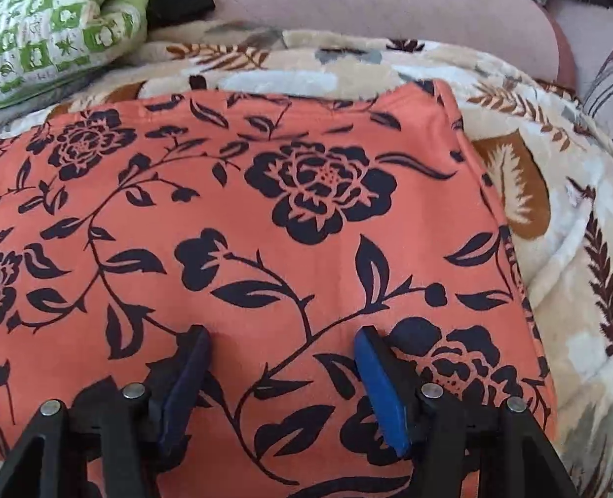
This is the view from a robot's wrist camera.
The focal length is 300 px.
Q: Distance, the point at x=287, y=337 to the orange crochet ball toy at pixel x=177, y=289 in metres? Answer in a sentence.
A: I don't see any orange crochet ball toy in this image.
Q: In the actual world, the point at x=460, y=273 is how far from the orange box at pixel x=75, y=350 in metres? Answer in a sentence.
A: I'd need a view that shows the orange box, and this one doesn't.
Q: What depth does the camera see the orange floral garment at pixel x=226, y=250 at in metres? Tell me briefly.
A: About 0.130 metres from the camera.
